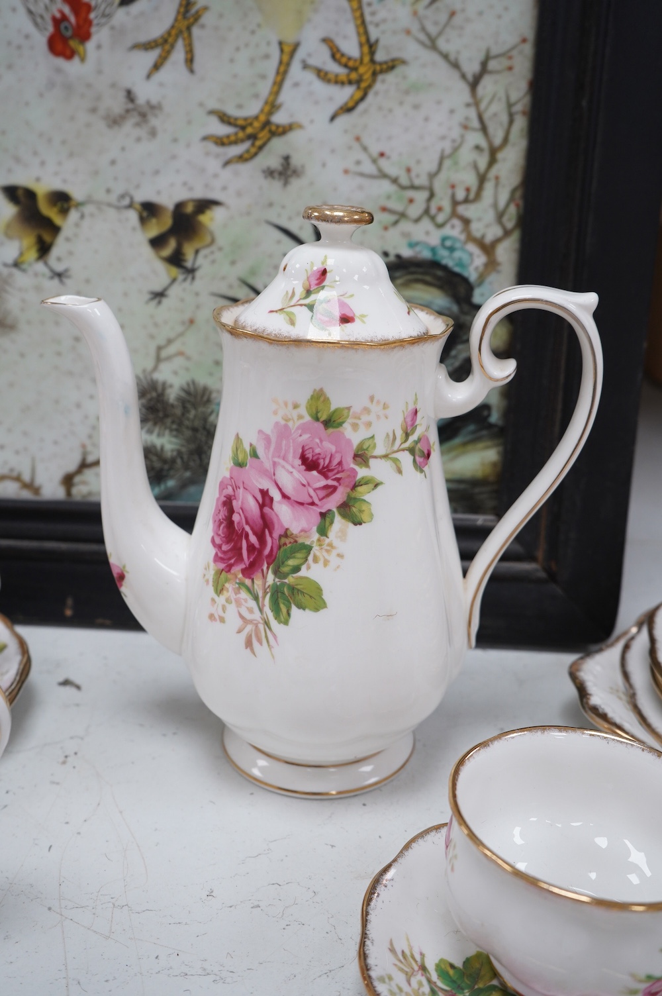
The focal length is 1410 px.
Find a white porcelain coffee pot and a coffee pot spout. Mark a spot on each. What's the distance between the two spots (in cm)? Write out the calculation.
White porcelain coffee pot: pixel (318, 513), depth ≈ 54.0 cm
Coffee pot spout: pixel (128, 483), depth ≈ 57.8 cm
Difference across the image ≈ 7.9 cm
Depth difference = 57.8 − 54.0 = 3.8 cm
Straight-line distance = √(difference across the image² + depth difference²) = √(7.9² + 3.8²) = 8.8 cm
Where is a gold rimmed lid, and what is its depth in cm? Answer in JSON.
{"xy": [331, 290], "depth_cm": 53.9}
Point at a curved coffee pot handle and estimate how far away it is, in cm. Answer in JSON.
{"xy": [501, 375], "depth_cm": 56.0}
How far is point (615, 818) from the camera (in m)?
0.524
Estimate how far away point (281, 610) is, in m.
0.549
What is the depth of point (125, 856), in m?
0.552
